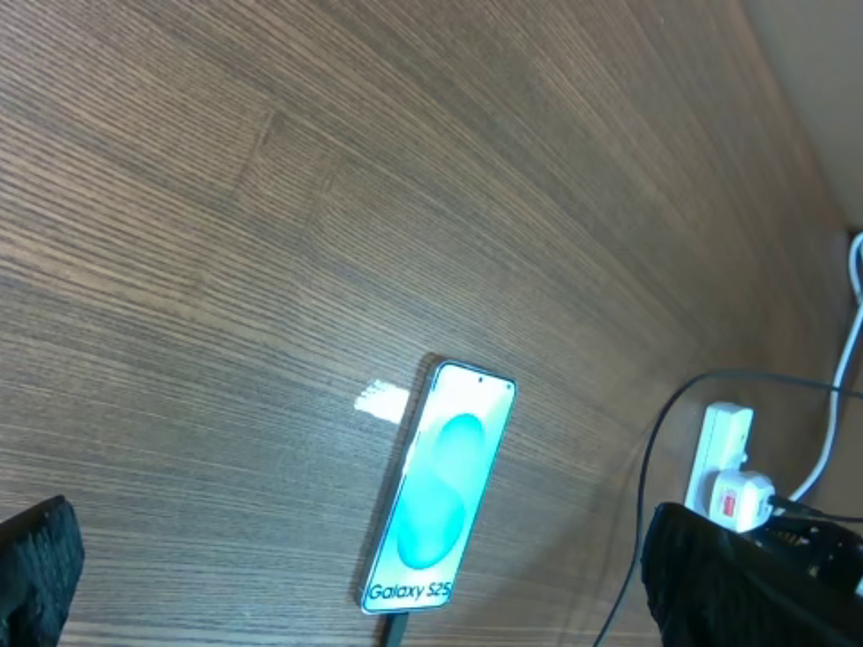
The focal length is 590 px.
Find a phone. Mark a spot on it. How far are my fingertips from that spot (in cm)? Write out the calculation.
Where the fingertips would meet: at (365, 531), depth ≈ 9.5 cm
Phone: at (468, 401), depth ≈ 33.1 cm
Forward = object depth − fingertip depth = 33.1 − 9.5 = 23.6 cm
Right of the fingertips ≈ 5.6 cm
Down from the fingertips ≈ 1.0 cm
Straight-line distance = √(forward² + right² + down²) = √(23.6² + 5.6² + 1.0²) = 24.3 cm
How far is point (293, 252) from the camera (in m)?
0.26
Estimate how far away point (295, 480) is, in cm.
28.1
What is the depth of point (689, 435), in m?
0.53
